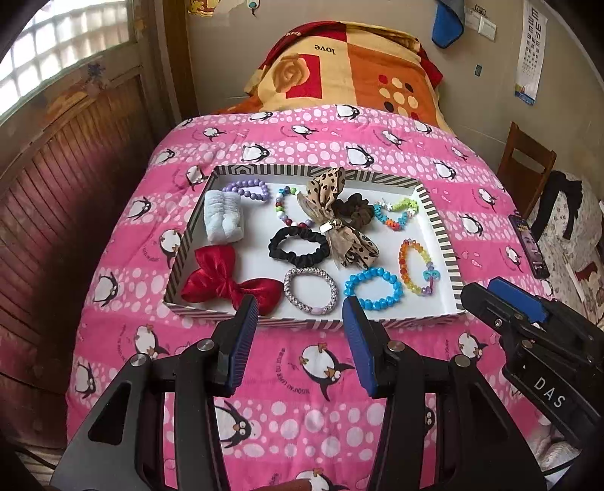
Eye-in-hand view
the orange patterned pillow at [350, 71] observed depth: 0.464 meters
the red bow at [226, 281] z distance from camera: 0.230 meters
the red bow at [226, 281] → the spot at [165, 135] length: 0.636 meters
the spot at [164, 182] vs the leopard bow at [332, 219] farther: The spot at [164, 182]
camera range to the black scrunchie at [298, 246]: 0.289 meters
foreground pick, the spot at [255, 360] vs the spot at [358, 311]: The spot at [358, 311]
the spot at [288, 275] depth: 0.257 meters
